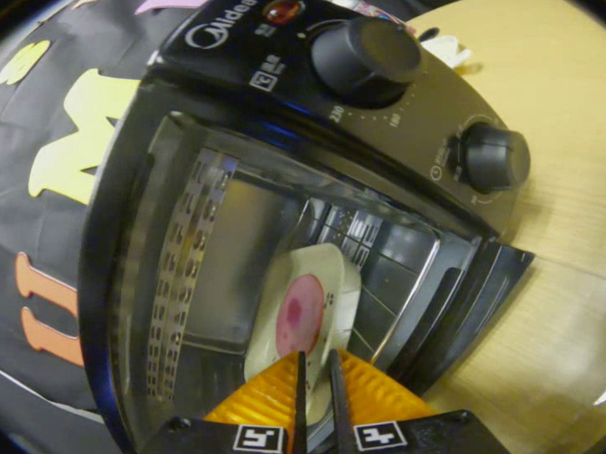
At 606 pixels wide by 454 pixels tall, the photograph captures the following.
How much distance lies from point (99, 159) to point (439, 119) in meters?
0.571

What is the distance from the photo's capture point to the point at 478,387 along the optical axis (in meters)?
0.107

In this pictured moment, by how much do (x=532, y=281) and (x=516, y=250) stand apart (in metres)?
0.031

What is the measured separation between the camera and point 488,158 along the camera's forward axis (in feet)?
0.290

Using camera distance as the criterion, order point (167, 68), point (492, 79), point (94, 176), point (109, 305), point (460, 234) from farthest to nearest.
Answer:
1. point (94, 176)
2. point (492, 79)
3. point (460, 234)
4. point (109, 305)
5. point (167, 68)

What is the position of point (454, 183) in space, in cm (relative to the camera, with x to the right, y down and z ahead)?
(6.4, -2.2, 10.0)

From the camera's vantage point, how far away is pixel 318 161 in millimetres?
89

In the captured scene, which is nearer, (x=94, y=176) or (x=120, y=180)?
(x=120, y=180)

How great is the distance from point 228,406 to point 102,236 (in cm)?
8.0

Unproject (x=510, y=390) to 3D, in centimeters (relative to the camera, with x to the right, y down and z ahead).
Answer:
(11.8, 10.2, 8.7)

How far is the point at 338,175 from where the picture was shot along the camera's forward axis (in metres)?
0.096

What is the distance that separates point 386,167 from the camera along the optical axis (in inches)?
3.58

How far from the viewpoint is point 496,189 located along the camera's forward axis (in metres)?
0.096

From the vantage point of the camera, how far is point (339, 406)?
7.4cm

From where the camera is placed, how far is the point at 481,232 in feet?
0.402

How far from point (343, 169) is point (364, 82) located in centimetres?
3.6

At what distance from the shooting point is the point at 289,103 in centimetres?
7.1

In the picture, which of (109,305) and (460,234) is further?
(460,234)

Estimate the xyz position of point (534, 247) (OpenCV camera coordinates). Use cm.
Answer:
(14.2, 1.0, 11.8)

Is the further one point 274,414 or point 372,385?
point 372,385

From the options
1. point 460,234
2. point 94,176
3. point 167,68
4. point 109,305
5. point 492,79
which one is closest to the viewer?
point 167,68

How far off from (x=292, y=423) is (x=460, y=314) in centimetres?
11.1
